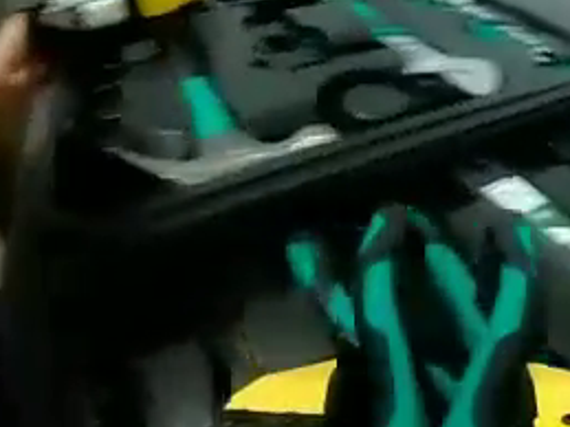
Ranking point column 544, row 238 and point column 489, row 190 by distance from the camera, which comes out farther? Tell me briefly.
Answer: It's point column 489, row 190.
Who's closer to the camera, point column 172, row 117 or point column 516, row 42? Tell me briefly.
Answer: The nearer one is point column 172, row 117.
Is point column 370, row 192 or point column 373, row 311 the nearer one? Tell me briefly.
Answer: Point column 373, row 311 is nearer.
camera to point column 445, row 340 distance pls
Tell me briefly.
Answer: Depth: 13.3 centimeters.
